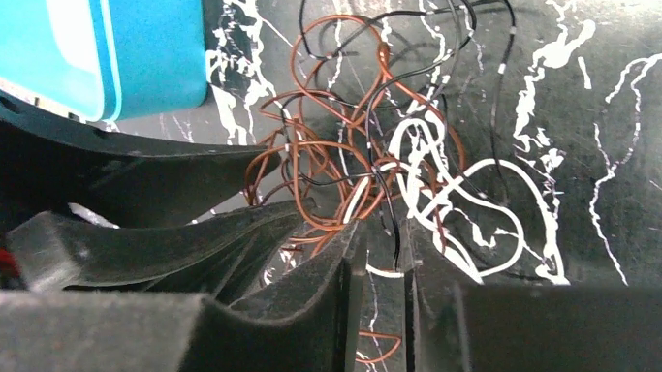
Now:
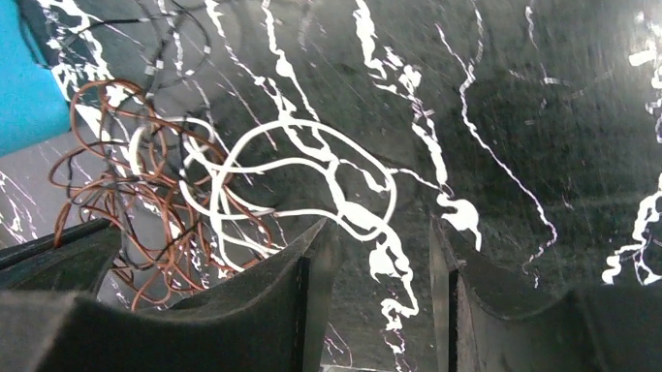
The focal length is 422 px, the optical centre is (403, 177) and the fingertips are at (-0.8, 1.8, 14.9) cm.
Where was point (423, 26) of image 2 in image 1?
[581, 120]
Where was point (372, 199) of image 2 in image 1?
[472, 250]
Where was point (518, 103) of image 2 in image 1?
[648, 209]
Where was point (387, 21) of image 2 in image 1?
[548, 106]
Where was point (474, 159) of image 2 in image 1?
[586, 244]
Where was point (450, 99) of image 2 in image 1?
[583, 187]
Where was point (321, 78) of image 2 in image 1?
[465, 135]
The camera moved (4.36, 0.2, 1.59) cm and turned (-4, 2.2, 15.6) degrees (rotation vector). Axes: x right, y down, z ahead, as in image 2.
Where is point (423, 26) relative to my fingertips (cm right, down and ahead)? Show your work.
In image 1: (581, 120)
Lens distortion: small
Corrected for the turn = (581, 120) rotated by (4, -2.2, -15.6) degrees = (539, 47)
Parallax in x = 539 − 423 = 116 px
Pixels from centre = 539 − 403 = 136 px
Depth = (focal length × move right − pixels from centre × move ahead) / parallax = (422 × 4.36 − 136 × 1.59) / 116 = (1839.92 − 216.24) / 116 = 1623.68 / 116 = 14.0 cm
Right of the camera = (x − centre x) × depth / focal length = (423 − 403) × 14.0 / 422 = 0.7 cm
Down from the camera = (y − centre y) × depth / focal length = (26 − 177) × 14.0 / 422 = -5.0 cm
From the fingertips = (right, down, depth) − fingertips = (0.7, -5.0, 14.0) − (-0.8, 1.8, 14.9) = (1.5, -6.8, -0.9) cm
Between the fingers? no
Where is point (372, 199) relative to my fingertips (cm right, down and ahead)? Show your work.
In image 1: (472, 250)
Lens distortion: small
Corrected for the turn = (472, 250) rotated by (4, -2.2, -15.6) degrees = (468, 201)
Parallax in x = 468 − 372 = 96 px
Pixels from centre = 468 − 403 = 65 px
Depth = (focal length × move right − pixels from centre × move ahead) / parallax = (422 × 4.36 − 65 × 1.59) / 96 = (1839.92 − 103.35) / 96 = 1736.57 / 96 = 18.1 cm
Right of the camera = (x − centre x) × depth / focal length = (372 − 403) × 18.1 / 422 = -1.3 cm
Down from the camera = (y − centre y) × depth / focal length = (199 − 177) × 18.1 / 422 = 0.9 cm
From the fingertips = (right, down, depth) − fingertips = (-1.3, 0.9, 18.1) − (-0.8, 1.8, 14.9) = (-0.5, -0.9, 3.2) cm
Between the fingers? no
